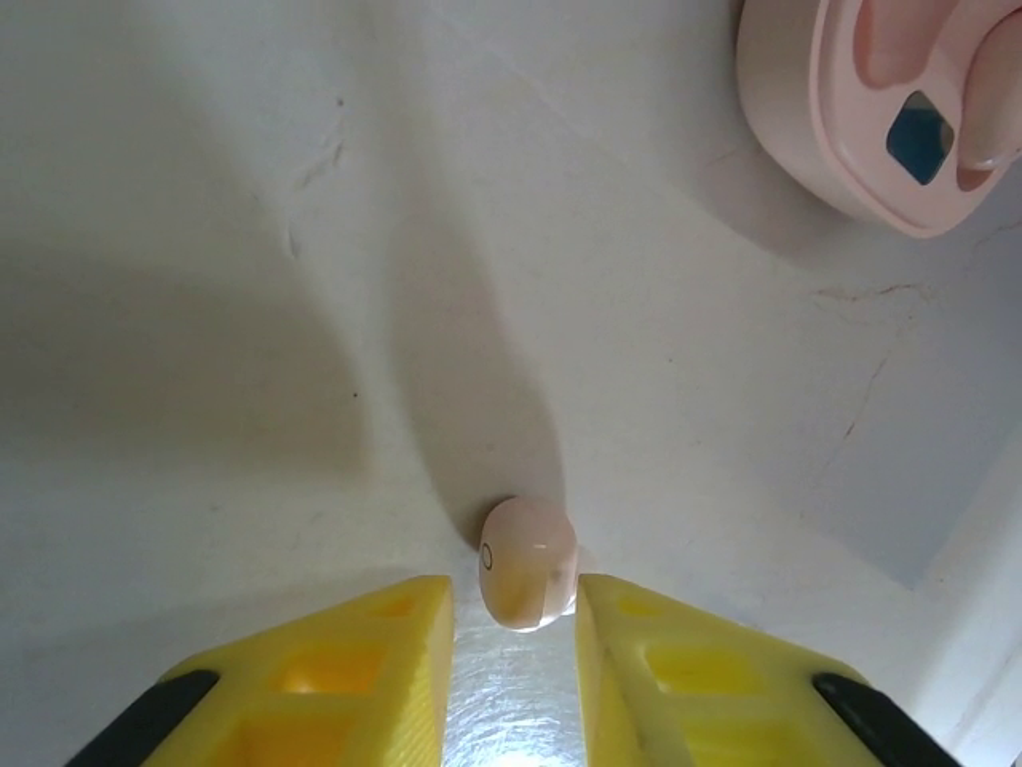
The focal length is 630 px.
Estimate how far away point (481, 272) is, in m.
0.083
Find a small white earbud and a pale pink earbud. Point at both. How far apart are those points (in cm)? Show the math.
Small white earbud: pixel (527, 547), depth ≈ 9.2 cm
Pale pink earbud: pixel (992, 119), depth ≈ 9.1 cm
Offset in the image plane ≈ 9.2 cm
Depth offset = 9.2 − 9.1 = 0.1 cm
Straight-line distance = √(offset in the image plane² + depth offset²) = √(9.2² + 0.1²) = 9.2 cm
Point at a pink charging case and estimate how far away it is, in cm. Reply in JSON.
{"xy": [885, 103], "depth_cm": 8.2}
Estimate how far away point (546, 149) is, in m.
0.081
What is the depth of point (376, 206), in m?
0.073
